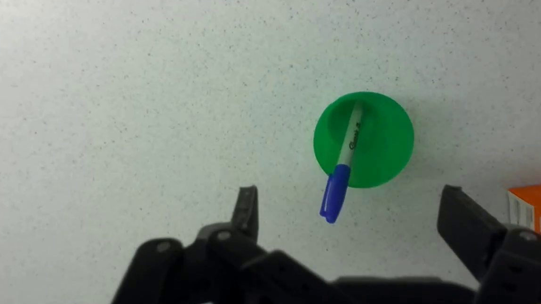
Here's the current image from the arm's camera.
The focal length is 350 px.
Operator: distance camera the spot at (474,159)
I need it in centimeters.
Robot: about 33.9 cm
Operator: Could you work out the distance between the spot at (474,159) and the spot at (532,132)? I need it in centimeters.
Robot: about 5.7 cm
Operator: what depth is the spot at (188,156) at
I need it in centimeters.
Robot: about 37.3 cm
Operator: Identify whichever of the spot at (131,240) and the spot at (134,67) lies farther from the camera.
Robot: the spot at (131,240)
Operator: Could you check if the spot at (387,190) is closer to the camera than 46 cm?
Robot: yep
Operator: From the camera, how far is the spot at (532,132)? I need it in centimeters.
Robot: about 32.7 cm
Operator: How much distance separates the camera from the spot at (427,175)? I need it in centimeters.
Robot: about 34.9 cm
